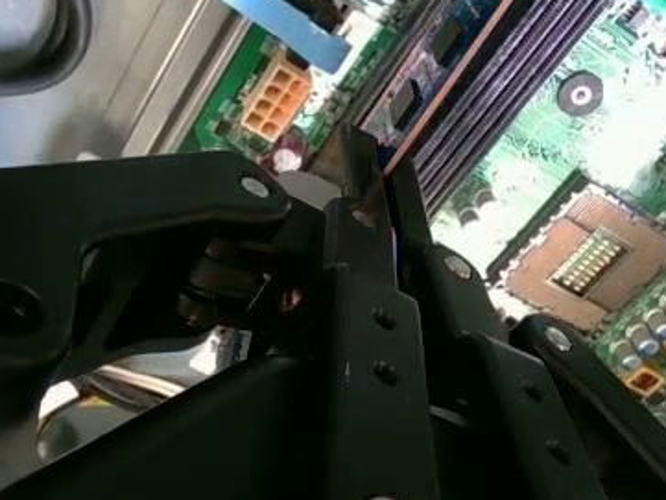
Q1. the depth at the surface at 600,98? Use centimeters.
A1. 18.6 centimeters

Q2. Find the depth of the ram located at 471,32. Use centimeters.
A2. 17.1 centimeters

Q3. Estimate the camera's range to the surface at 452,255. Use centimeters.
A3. 13.5 centimeters

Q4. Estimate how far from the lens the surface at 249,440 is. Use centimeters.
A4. 7.5 centimeters

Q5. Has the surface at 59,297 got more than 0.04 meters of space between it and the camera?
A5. yes

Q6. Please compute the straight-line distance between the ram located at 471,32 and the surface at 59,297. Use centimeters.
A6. 12.8 centimeters

